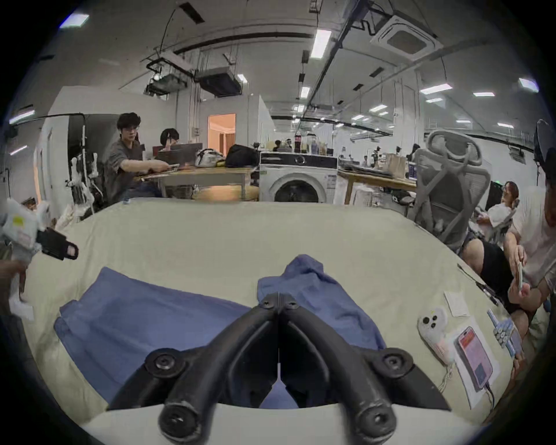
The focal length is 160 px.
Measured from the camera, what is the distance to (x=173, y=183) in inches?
47.25

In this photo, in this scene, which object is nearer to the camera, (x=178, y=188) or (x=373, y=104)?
(x=178, y=188)

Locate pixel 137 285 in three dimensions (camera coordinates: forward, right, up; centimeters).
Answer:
(27.3, -32.5, -14.6)

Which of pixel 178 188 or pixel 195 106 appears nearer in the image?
pixel 178 188

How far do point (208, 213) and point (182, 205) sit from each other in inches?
9.39

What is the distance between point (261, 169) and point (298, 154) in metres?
0.291

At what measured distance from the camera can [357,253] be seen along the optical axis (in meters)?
0.457

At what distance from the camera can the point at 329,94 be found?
20.451 ft

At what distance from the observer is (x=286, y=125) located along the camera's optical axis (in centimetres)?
718.1

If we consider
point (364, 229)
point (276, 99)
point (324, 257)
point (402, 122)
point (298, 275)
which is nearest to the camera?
point (298, 275)

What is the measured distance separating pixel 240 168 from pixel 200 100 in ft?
20.488

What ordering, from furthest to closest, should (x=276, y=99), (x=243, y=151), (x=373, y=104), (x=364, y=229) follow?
(x=276, y=99)
(x=373, y=104)
(x=243, y=151)
(x=364, y=229)

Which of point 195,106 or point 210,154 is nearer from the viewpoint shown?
point 210,154

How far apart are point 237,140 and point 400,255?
6167 mm

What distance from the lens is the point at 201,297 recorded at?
0.283 m

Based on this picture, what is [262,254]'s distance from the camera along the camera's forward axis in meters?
0.444

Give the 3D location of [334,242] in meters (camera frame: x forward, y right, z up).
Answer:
(0.517, 0.187, -0.064)

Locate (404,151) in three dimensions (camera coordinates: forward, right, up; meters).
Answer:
(4.298, 4.442, 2.490)

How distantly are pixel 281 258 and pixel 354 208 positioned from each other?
0.655 m

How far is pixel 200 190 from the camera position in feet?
5.737

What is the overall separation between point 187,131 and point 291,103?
4966 mm

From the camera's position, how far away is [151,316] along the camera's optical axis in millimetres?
215

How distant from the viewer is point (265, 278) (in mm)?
325
